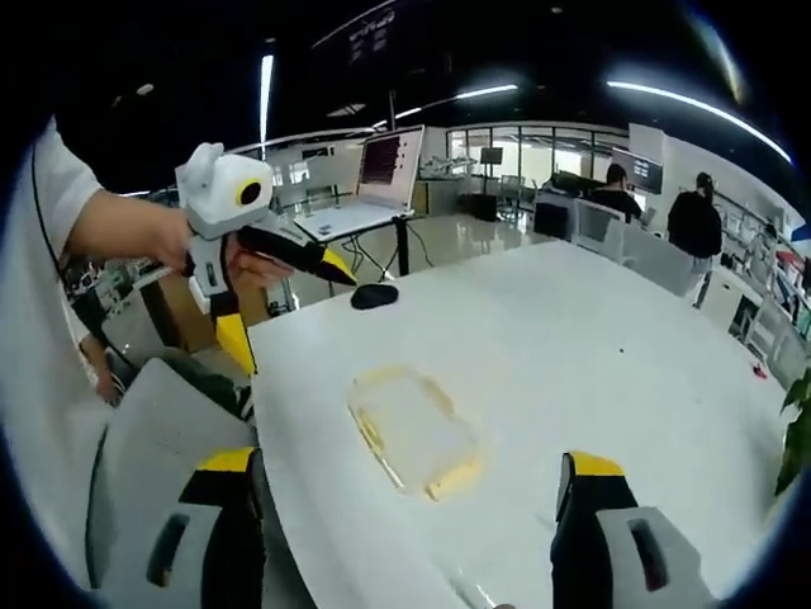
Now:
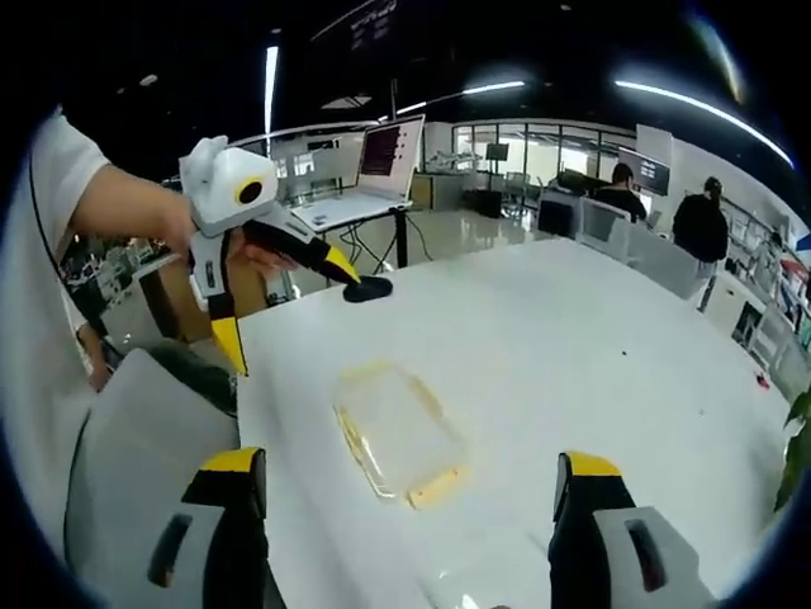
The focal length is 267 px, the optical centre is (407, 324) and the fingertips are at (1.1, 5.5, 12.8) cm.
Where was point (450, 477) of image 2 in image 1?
[465, 469]
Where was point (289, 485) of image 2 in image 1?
[308, 481]
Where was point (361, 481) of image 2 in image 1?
[382, 476]
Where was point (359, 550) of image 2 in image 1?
[382, 540]
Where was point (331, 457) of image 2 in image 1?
[350, 454]
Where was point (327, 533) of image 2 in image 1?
[351, 526]
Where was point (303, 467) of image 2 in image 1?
[322, 464]
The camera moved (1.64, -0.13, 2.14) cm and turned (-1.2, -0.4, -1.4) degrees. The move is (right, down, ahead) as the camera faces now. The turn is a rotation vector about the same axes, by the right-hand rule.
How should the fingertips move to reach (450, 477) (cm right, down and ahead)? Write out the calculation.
Same point in image 1: (465, 469)
Lens distortion: significant, but it mostly cancels in the depth
With the camera's turn undone = (465, 469) rotated by (1.2, 0.4, 1.4) degrees = (463, 463)
Parallax in y = 463 - 477 = -14 px
Pixels from centre = 463 - 324 = 139 px
Depth = (focal length * move down - pixels from centre * move ahead) / parallax = (267 * (-0.13) - 139 * 2.14) / (-14) = (-34.71 - 297.46) / (-14) = -332.17 / (-14) = 23.7 cm
Right of the camera ≈ 4.4 cm
Down from the camera ≈ 15.5 cm
From the fingertips = (right, down, depth) - fingertips = (4.4, 15.5, 23.7) - (1.1, 5.5, 12.8) = (3.3, 10.0, 10.9) cm
Between the fingers? no
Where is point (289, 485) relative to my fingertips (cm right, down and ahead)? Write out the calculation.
Same point in image 1: (308, 481)
Lens distortion: too large to triangulate
Depth ≈ 22.4 cm
Right of the camera ≈ -12.4 cm
Down from the camera ≈ 16.9 cm
From the fingertips = (right, down, depth) - fingertips = (-12.4, 16.9, 22.4) - (1.1, 5.5, 12.8) = (-13.5, 11.4, 9.6) cm
Between the fingers? no
